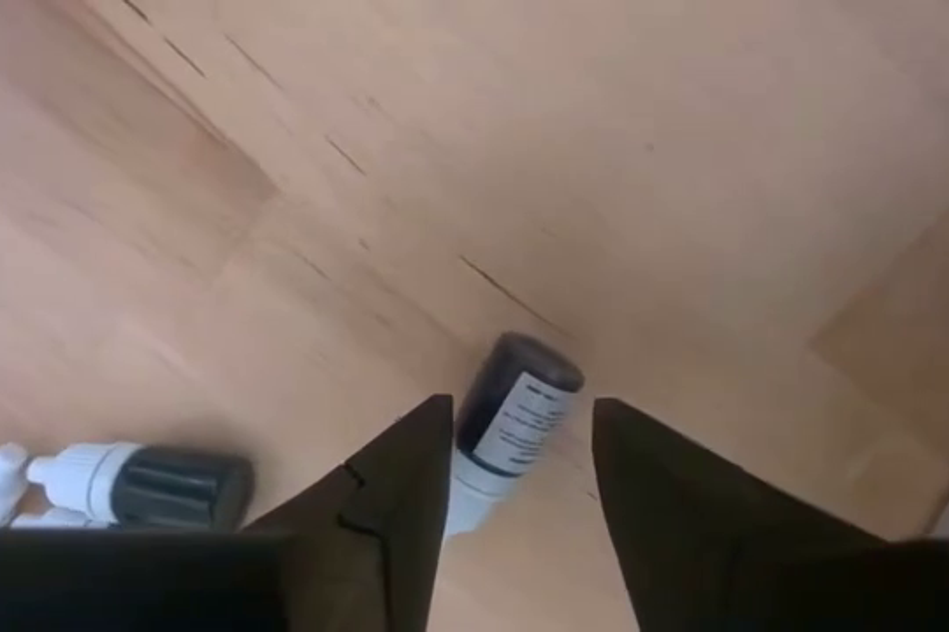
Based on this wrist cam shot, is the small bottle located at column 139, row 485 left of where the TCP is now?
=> Yep.
